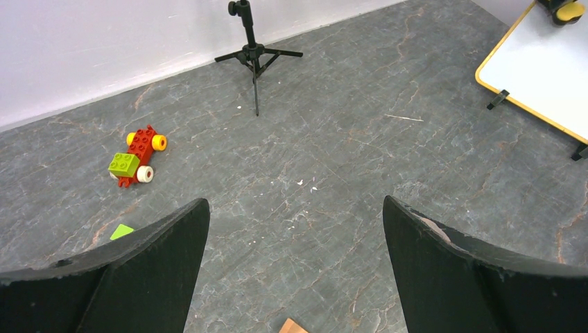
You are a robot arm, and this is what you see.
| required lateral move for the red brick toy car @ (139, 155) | left |
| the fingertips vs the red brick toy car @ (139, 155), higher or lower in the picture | lower |
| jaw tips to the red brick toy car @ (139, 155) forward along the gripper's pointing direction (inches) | 9.7 |
